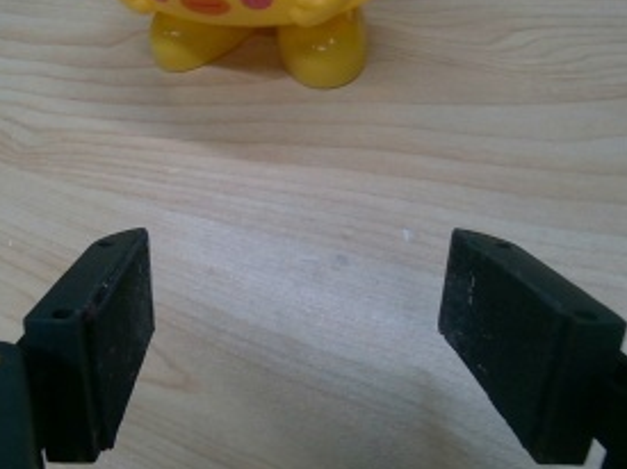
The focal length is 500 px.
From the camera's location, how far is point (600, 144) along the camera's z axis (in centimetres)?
15.8

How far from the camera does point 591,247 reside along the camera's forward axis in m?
0.14

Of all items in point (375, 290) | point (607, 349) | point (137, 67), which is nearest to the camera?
point (607, 349)

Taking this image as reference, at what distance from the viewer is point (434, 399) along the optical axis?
121mm

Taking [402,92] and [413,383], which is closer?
[413,383]

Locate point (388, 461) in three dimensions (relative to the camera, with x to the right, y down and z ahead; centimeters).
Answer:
(1.7, 5.2, 11.4)

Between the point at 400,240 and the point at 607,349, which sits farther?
the point at 400,240

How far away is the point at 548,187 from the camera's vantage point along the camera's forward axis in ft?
0.50

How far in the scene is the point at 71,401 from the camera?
6.6 cm

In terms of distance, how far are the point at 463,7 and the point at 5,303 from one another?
0.20m

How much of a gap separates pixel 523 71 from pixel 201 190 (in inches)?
4.58

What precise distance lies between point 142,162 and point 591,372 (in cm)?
14.6

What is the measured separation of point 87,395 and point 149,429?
0.201 feet

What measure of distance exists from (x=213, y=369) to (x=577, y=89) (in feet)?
0.48

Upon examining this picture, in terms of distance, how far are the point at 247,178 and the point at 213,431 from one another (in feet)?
0.26

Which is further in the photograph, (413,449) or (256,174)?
(256,174)

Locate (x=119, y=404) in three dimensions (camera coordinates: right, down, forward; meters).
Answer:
(-0.032, 0.028, 0.077)

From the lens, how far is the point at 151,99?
0.19 metres

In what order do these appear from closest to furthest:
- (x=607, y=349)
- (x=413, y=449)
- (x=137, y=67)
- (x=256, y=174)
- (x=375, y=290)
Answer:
(x=607, y=349) < (x=413, y=449) < (x=375, y=290) < (x=256, y=174) < (x=137, y=67)

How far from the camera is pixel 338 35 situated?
6.75 inches

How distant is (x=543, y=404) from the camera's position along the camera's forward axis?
0.08 metres

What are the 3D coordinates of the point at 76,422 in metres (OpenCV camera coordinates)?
(-0.034, 0.027, 0.067)

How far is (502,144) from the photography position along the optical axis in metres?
0.16
